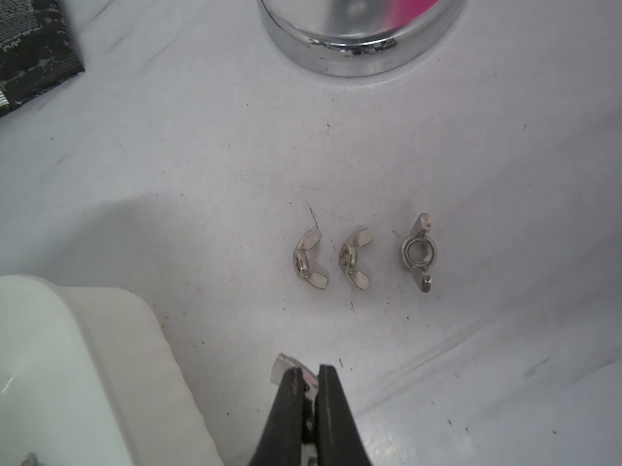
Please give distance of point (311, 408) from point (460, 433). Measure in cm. 11.6
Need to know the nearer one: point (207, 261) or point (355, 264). point (355, 264)
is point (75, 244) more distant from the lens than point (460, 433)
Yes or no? Yes
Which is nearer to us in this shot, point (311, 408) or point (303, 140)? point (311, 408)
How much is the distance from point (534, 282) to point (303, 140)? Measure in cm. 16.3
